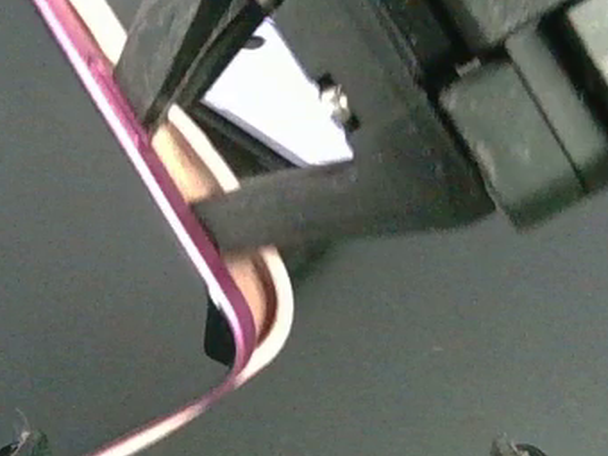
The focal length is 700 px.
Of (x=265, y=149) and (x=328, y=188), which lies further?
(x=265, y=149)

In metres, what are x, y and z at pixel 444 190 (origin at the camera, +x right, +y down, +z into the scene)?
(0.019, -0.005, 0.098)

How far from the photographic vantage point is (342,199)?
0.351 feet

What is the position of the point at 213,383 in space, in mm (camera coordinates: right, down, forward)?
(-15, 26, 119)

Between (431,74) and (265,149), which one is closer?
(431,74)

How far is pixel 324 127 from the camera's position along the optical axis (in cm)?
39.7

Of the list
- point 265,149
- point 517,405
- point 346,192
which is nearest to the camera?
point 346,192

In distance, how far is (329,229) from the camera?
4.33 inches

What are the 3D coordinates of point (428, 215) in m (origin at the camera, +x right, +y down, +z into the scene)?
(0.017, -0.002, 0.101)

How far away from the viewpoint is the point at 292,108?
409mm

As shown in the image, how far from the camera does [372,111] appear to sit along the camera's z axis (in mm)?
100

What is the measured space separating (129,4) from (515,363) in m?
0.34

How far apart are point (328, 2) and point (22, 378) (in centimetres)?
8.5

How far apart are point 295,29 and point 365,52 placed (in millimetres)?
11

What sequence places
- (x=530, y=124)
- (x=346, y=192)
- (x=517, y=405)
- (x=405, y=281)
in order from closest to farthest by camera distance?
(x=530, y=124), (x=346, y=192), (x=517, y=405), (x=405, y=281)

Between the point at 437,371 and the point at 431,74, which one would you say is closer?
the point at 431,74

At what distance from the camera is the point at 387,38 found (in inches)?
3.72

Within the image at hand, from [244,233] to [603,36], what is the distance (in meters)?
0.06

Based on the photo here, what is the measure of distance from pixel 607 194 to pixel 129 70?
30.8 centimetres

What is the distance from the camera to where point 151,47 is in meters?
0.12

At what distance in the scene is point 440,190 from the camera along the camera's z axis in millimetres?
98

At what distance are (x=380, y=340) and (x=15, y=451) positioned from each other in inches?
9.69

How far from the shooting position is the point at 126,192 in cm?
11.8
